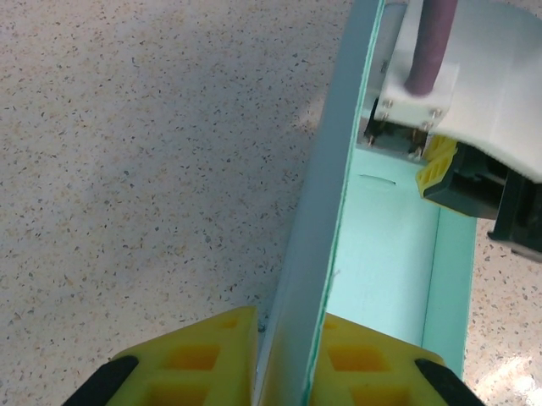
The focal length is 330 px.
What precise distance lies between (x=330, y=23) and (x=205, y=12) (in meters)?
0.113

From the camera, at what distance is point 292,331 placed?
6.9 centimetres

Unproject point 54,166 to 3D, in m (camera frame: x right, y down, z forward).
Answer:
(-0.170, -0.029, 0.257)

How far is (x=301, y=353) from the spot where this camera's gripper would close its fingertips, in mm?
32

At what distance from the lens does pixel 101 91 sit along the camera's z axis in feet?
0.900

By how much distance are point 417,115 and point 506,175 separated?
6.5cm

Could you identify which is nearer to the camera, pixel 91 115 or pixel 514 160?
pixel 514 160

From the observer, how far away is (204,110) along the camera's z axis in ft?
0.881

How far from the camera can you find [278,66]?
279 millimetres

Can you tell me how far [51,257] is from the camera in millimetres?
239

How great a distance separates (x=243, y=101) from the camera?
0.887 ft

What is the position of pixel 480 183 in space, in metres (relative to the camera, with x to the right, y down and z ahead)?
(0.101, -0.009, 0.157)

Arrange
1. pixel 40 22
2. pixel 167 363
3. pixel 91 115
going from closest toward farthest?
pixel 167 363
pixel 91 115
pixel 40 22

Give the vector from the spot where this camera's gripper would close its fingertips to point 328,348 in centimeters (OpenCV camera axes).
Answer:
(1.0, -0.4, -2.6)

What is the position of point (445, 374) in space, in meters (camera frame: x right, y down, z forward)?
(0.031, 0.030, 0.058)

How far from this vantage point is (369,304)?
22.7cm

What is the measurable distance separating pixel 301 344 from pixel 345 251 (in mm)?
179

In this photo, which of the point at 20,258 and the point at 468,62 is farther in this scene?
the point at 20,258

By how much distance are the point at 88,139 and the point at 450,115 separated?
0.258 m

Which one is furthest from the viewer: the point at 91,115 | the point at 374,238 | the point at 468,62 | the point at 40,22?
the point at 40,22

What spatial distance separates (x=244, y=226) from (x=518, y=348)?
20.5 centimetres

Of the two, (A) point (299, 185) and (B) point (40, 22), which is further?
(B) point (40, 22)

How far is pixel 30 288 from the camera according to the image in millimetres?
233

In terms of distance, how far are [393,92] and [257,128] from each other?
0.561 ft

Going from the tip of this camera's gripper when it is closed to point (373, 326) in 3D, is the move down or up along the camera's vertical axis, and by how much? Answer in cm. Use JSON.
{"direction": "down", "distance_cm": 5.0}

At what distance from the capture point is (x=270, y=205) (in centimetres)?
24.8

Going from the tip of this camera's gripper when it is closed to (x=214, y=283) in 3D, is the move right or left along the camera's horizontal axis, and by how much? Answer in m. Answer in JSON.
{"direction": "left", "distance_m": 0.041}
